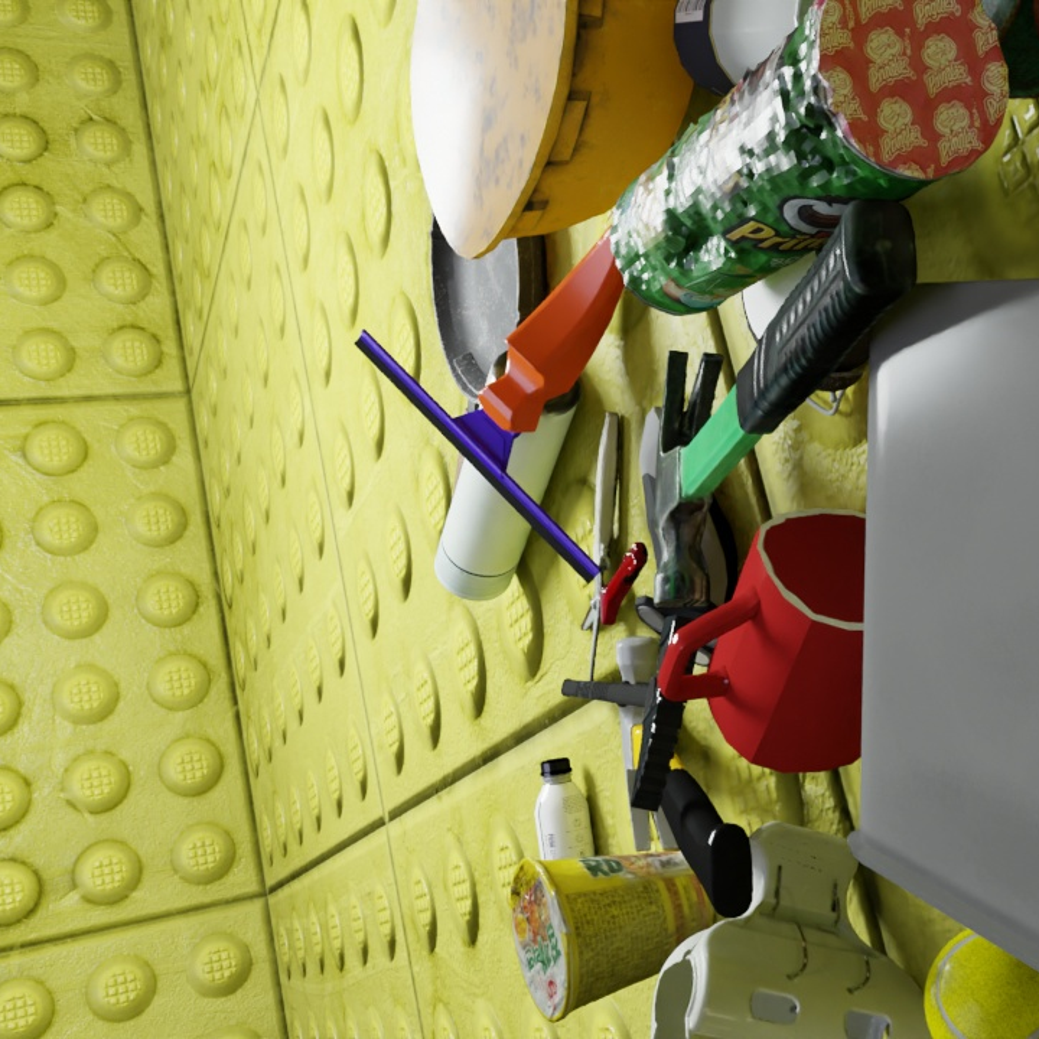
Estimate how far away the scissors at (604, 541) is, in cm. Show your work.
Edge pixels: (616, 412), (595, 679)
Real size parallel to the image plane ≈ 17.8 cm
Size in pixels = √((616 - 595)² + (679 - 412)²) = 268 px
Focal length ≈ 1320 px
Distance = focal length · real size / size in pixels = 1320 · 17.8 / 268 = 87.7 cm
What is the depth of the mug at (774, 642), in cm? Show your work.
Edge pixels: (789, 515), (787, 773)
Real size parallel to the image plane ≈ 11.8 cm
Size in pixels = √((789 - 787)² + (773 - 515)²) = 258 px
Distance = focal length · real size / size in pixels = 1320 · 11.8 / 258 = 60.4 cm
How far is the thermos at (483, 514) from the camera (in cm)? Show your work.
Edge pixels: (555, 399), (484, 601)
Real size parallel to the image plane ≈ 16.2 cm
Size in pixels = √((555 - 484)² + (601 - 399)²) = 214 px
Distance = focal length · real size / size in pixels = 1320 · 16.2 / 214 = 99.9 cm
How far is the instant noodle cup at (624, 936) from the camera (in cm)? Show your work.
Edge pixels: (511, 919), (715, 919)
Real size parallel to the image plane ≈ 12.8 cm
Size in pixels = 715 - 511 = 204 px
Distance = focal length · real size / size in pixels = 1320 · 12.8 / 204 = 82.8 cm
